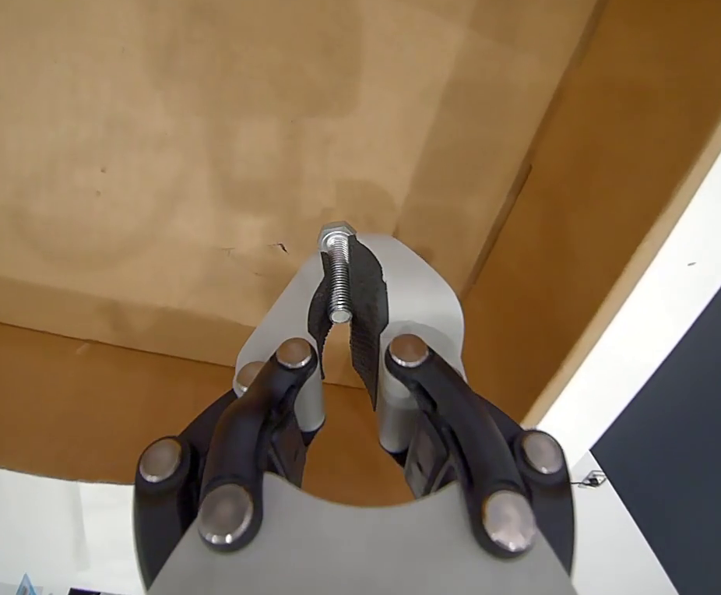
depth check: pixel column 341, row 23 beyond pixel column 363, row 499?
No.

Check whether the distance from the camera to pixel column 121, row 477 is below 0.06 metres.
No.

Give me the depth of pixel column 576, row 330. Use m. Digits only.
0.105

Is pixel column 476, row 382 at less than 0.3 metres from the camera?
Yes.

